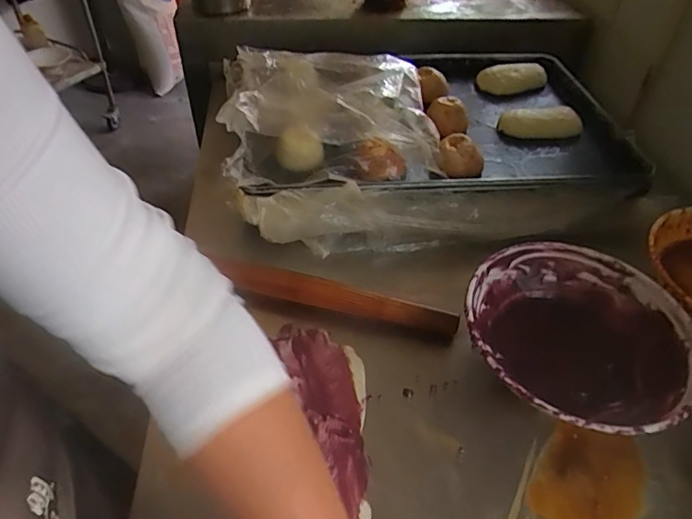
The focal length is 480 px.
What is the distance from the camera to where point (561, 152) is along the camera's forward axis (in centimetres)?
74.5

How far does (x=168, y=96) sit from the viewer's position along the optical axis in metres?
2.126

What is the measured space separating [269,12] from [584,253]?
753 mm

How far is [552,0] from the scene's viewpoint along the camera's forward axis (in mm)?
1080

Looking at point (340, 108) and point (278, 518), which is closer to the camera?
point (278, 518)

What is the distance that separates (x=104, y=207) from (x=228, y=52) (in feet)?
2.493

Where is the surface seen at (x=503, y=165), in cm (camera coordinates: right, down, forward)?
(23.3, -14.0, 71.8)

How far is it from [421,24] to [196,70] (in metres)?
0.459

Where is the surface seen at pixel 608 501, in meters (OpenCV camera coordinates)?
(0.242, 0.223, 0.446)

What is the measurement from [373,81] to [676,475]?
60.5cm

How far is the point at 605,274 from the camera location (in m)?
0.529

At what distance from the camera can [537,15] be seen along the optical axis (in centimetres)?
95.7

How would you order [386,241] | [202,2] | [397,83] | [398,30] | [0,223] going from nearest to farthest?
[0,223] < [386,241] < [397,83] < [202,2] < [398,30]

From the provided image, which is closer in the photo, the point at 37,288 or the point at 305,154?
the point at 37,288

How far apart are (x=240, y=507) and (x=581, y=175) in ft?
2.161

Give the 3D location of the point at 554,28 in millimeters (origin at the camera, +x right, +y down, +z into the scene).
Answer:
(420, -467, 978)

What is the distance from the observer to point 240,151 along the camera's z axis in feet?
2.156

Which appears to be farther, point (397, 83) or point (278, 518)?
point (397, 83)

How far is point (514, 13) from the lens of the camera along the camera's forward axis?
3.157ft

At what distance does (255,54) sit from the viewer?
2.700ft

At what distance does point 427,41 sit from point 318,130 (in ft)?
1.416

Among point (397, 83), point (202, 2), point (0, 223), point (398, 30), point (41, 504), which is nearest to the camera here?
point (0, 223)

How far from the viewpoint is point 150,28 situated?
202.1 cm
